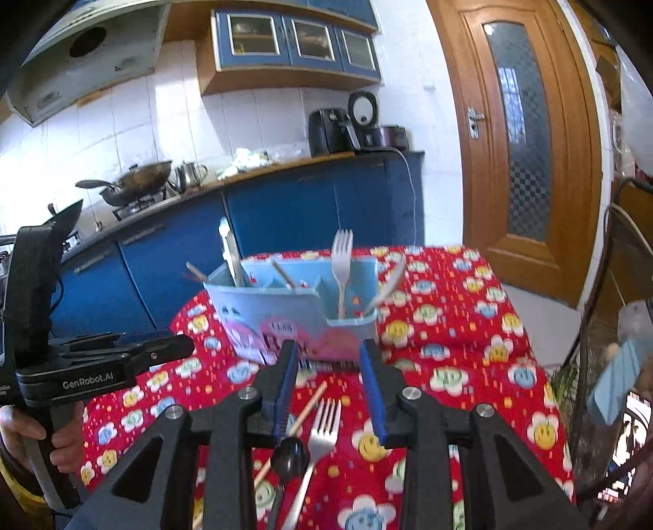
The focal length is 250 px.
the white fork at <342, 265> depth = 256 millimetres.
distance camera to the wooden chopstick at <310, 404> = 219 millimetres.
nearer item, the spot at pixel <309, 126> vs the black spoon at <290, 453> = The black spoon at <290, 453>.
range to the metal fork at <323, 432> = 195 millimetres.
